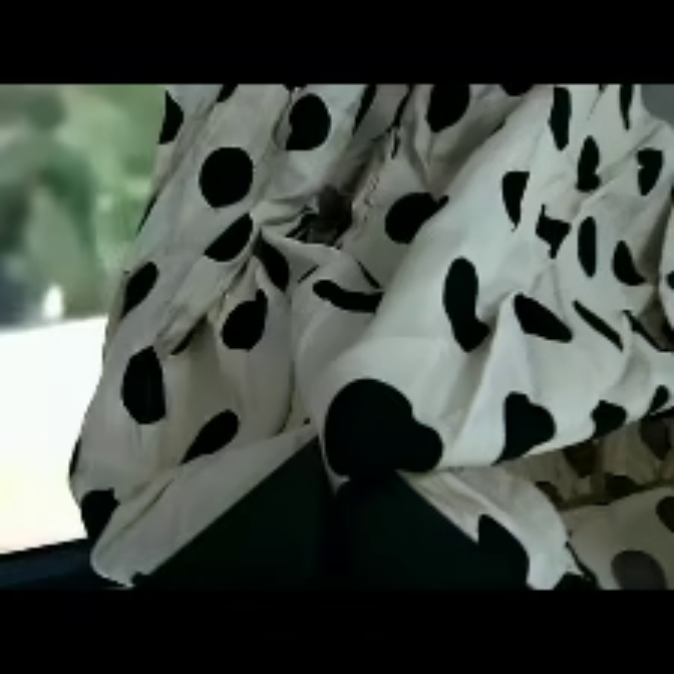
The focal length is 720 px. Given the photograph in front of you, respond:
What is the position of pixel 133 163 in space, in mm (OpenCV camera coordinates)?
(-83, -85, 333)

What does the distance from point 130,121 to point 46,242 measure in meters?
0.067

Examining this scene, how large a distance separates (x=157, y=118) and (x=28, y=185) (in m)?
0.065

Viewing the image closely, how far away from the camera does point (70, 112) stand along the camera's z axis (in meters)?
0.323

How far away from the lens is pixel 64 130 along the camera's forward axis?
32.4 centimetres

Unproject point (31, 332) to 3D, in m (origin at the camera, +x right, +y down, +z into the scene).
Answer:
(-0.132, -0.008, 0.337)

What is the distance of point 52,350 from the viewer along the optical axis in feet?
1.119

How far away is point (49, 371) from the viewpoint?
0.343 meters

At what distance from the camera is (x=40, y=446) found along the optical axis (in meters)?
0.350

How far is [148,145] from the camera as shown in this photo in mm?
333

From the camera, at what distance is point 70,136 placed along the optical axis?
0.324 m

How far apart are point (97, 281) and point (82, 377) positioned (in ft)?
0.156

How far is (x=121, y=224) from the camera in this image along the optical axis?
0.337 meters

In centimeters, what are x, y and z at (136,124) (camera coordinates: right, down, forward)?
(-8.1, -10.3, 33.1)

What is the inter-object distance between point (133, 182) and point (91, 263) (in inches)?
1.68

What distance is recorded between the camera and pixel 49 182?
1.068 feet

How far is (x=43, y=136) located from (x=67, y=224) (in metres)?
0.039
